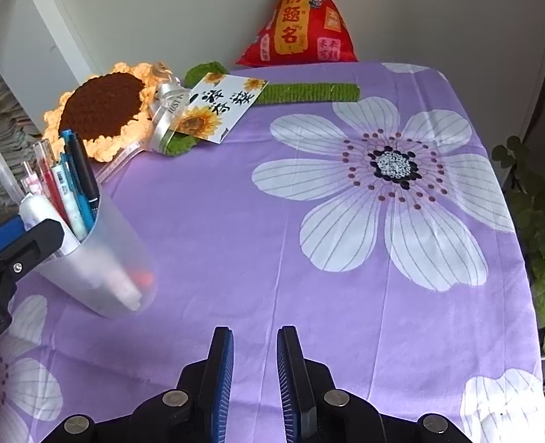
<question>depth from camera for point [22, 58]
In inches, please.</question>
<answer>21.2 in</answer>
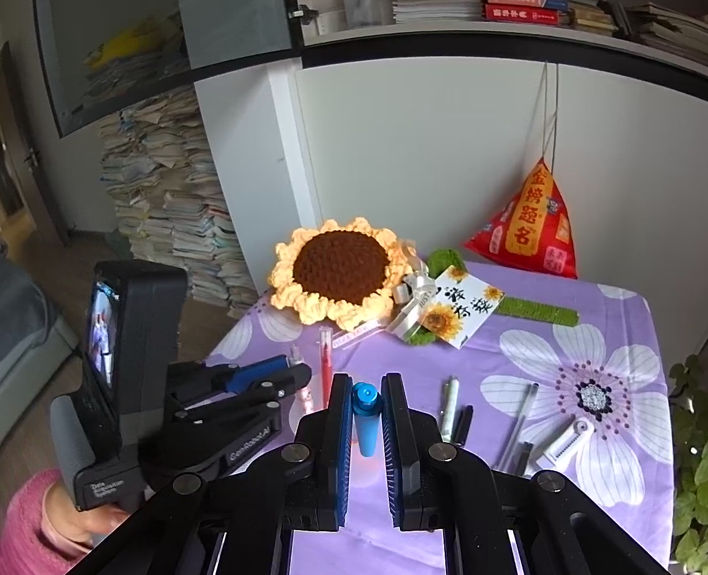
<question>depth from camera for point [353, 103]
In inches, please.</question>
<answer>25.9 in</answer>
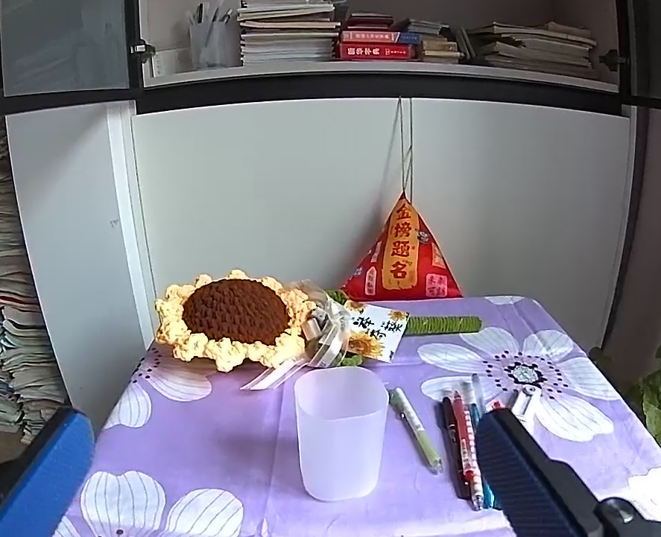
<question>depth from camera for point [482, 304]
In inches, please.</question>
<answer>27.3 in</answer>
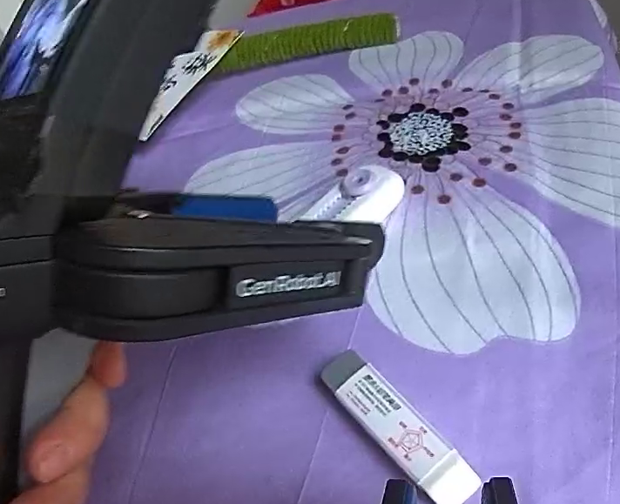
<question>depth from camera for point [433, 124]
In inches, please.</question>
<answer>10.6 in</answer>
